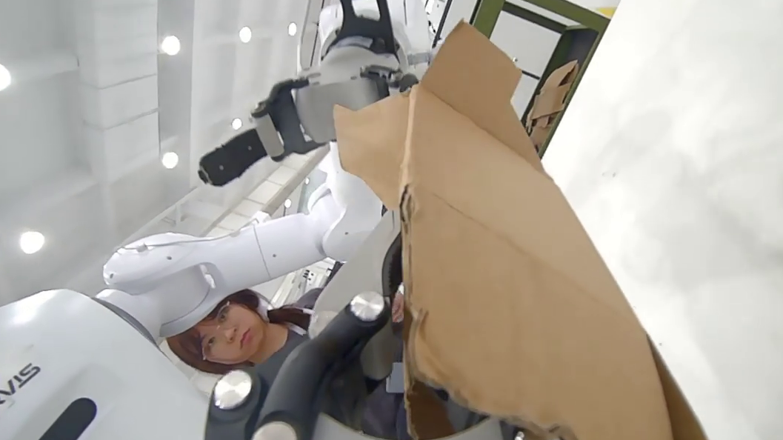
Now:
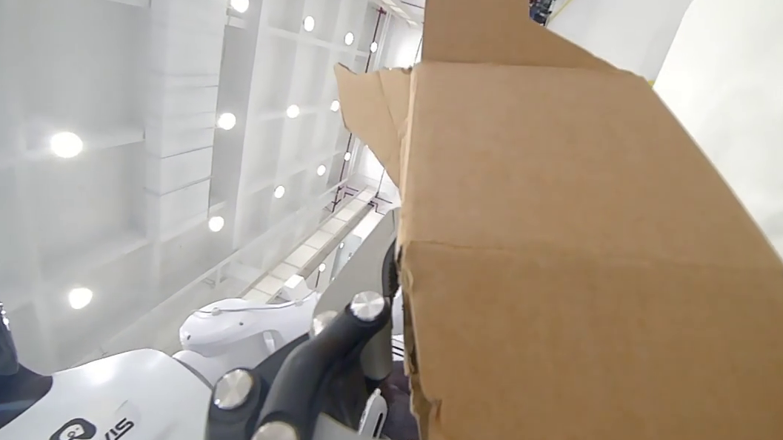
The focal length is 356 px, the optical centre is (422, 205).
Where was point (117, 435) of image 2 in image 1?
[22, 382]
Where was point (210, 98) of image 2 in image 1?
[149, 18]
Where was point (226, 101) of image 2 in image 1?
[167, 22]
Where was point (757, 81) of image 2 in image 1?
out of view
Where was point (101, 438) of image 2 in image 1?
[4, 385]
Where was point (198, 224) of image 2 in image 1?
[150, 161]
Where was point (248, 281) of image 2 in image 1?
[210, 218]
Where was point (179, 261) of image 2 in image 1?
[134, 200]
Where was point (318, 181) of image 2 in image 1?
hidden
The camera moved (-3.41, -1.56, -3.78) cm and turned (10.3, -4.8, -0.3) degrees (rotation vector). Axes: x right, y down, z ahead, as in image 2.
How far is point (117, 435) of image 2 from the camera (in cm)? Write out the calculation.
Match in image 1: (22, 382)
Lens distortion: too large to triangulate
Depth by eye ~ 29.4 cm
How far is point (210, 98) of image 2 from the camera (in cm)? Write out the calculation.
Match in image 1: (149, 18)
Lens distortion: too large to triangulate
Depth by eye ~ 431.6 cm
